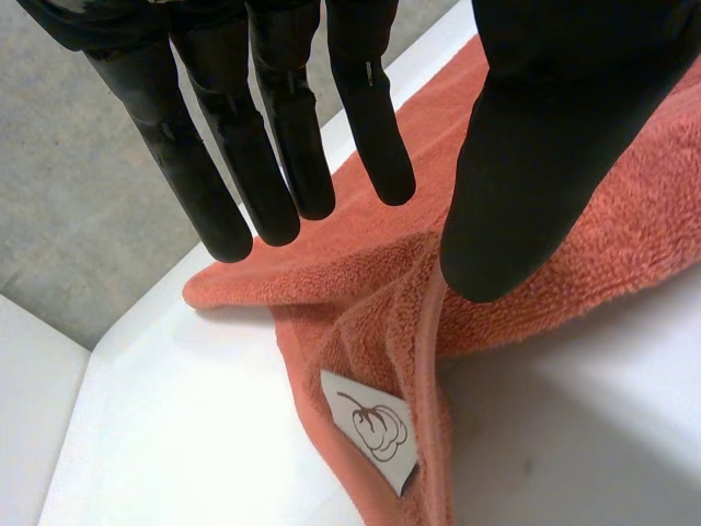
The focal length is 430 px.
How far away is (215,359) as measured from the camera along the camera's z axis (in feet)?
1.174

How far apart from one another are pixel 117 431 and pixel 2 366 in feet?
0.658

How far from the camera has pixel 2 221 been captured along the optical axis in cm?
56.0

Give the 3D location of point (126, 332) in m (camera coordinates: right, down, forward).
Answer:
(-0.301, 0.088, 0.572)

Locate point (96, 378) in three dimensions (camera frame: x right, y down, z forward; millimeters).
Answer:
(-308, 135, 516)

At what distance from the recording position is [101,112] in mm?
565

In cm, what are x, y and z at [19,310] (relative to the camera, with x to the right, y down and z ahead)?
(-44.9, 5.9, 57.5)

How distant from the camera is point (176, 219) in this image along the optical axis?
0.641 meters

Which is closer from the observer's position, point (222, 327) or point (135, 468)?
point (135, 468)

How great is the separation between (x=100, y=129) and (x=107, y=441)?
16.03 inches

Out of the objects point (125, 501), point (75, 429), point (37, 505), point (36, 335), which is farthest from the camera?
point (36, 335)

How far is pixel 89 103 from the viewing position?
0.557 m

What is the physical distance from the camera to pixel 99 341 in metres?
0.626

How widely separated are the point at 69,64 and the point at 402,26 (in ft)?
1.576

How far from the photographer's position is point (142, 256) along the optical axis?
638 millimetres

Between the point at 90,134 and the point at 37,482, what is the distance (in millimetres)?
419

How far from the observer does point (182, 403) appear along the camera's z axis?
1.120 feet

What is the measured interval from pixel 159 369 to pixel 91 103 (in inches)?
14.85

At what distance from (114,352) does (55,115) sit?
1.029ft

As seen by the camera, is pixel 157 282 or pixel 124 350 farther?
pixel 157 282

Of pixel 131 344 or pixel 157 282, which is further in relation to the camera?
pixel 157 282

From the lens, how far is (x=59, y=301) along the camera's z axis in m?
0.613

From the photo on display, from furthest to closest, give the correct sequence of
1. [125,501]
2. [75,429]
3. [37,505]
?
[75,429] → [37,505] → [125,501]
